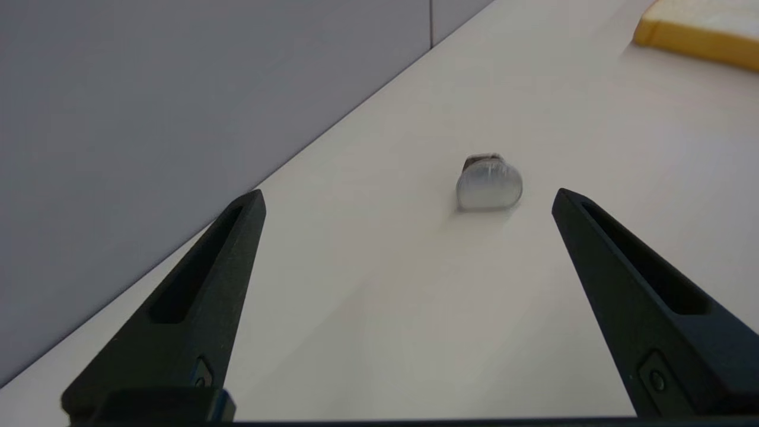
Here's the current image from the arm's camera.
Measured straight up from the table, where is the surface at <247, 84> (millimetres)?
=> about 67 mm
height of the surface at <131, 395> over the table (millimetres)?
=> about 135 mm
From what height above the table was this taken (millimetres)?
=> about 191 mm
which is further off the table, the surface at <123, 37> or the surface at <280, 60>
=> the surface at <123, 37>
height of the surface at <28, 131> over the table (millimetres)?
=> about 104 mm
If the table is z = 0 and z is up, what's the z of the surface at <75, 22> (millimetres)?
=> about 130 mm
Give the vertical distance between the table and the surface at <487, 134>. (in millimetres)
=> about 0 mm
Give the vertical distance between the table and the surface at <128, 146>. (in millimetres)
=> about 75 mm
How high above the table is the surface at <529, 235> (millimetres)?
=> about 0 mm
